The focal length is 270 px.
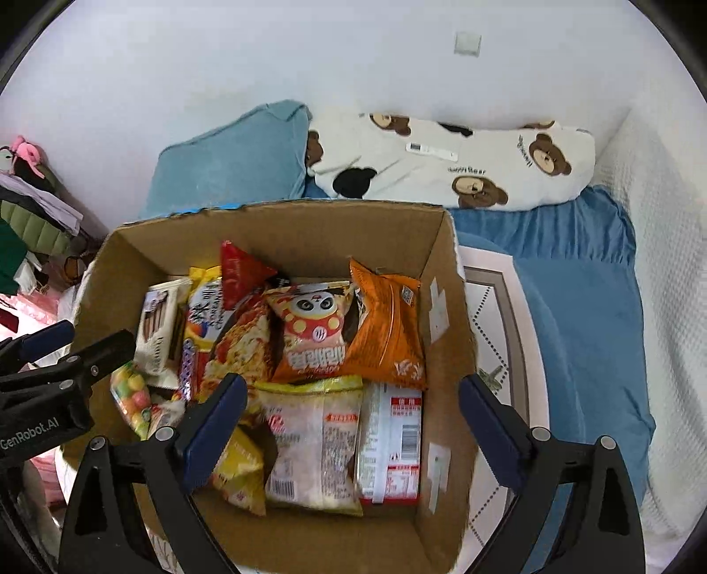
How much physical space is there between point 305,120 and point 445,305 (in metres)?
0.86

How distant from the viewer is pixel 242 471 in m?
0.15

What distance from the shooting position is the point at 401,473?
0.598 ft

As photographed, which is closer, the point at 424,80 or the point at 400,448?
the point at 400,448

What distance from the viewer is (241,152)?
781 mm

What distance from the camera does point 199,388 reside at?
205mm

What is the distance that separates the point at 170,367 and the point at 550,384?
383 millimetres

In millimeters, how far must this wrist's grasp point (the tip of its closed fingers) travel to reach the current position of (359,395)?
90

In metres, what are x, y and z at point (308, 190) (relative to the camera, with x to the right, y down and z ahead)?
(-0.132, -0.333, 0.785)

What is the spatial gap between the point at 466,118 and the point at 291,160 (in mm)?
624

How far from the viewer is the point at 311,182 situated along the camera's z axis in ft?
2.57

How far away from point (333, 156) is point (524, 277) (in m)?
0.66

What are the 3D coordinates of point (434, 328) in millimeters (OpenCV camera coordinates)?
(67, 24, 213)

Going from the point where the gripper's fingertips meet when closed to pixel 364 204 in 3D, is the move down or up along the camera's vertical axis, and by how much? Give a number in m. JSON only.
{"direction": "up", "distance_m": 0.104}

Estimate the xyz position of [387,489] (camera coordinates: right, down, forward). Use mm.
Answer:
(29, 154, 180)

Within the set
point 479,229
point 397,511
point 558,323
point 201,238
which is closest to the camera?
point 397,511

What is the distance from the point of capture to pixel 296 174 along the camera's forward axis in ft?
2.54

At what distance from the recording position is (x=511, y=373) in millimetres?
233

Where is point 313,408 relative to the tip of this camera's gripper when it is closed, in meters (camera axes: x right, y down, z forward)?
(-0.030, 0.047, 0.066)

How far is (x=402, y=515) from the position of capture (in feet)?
0.59

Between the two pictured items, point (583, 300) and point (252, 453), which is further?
point (583, 300)

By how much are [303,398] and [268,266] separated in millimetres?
132

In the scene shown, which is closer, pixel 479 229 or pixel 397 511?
pixel 397 511

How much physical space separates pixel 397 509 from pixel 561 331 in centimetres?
62.3

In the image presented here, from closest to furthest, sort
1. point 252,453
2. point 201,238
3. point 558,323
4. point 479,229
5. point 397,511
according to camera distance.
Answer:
point 252,453 < point 397,511 < point 201,238 < point 558,323 < point 479,229

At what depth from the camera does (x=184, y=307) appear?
24.5cm

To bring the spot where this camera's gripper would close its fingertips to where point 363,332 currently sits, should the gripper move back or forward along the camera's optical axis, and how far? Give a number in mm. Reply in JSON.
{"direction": "forward", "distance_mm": 82}
